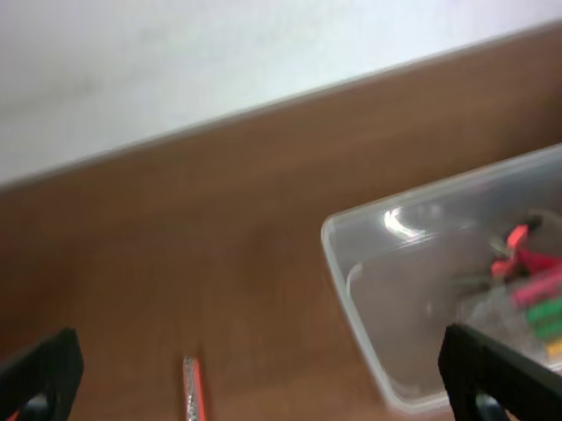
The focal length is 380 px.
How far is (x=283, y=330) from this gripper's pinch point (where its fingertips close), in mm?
353

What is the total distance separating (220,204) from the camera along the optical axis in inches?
21.37

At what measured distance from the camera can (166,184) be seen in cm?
57.6

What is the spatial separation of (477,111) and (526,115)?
6.6 centimetres

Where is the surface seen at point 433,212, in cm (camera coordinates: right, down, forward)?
(17.2, 0.2, 43.7)

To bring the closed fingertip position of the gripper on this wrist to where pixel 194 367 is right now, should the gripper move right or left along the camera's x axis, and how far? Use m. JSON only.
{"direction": "left", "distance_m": 0.089}

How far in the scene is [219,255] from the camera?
0.496 metres

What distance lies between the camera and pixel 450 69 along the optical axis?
647 millimetres

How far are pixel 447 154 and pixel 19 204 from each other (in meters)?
0.660

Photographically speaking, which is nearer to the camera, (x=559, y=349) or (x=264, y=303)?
(x=559, y=349)

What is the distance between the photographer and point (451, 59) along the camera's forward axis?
2.171ft

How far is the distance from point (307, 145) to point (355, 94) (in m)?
0.136

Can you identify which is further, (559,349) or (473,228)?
(473,228)

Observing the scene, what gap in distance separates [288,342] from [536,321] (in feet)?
0.812

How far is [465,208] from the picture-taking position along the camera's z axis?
450 millimetres

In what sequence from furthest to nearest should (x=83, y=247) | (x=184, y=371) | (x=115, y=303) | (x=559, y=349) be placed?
(x=83, y=247), (x=115, y=303), (x=184, y=371), (x=559, y=349)

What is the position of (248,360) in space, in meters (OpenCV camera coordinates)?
(-0.036, 0.166, 0.418)

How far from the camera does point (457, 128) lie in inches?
22.53

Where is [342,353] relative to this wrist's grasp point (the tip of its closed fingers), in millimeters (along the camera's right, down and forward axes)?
(71, 121, 317)

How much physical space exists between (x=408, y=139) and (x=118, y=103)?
44.0cm

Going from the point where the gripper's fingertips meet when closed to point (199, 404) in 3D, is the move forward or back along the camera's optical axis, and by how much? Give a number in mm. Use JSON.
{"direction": "forward", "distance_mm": 300}

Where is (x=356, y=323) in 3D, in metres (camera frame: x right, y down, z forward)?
(0.065, 0.098, 0.334)

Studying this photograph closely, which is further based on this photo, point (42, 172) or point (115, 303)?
point (42, 172)

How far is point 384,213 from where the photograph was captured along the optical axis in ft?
1.333

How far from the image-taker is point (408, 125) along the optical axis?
58.7 centimetres

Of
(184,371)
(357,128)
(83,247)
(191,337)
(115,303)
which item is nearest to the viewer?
(184,371)

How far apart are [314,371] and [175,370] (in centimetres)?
15.5
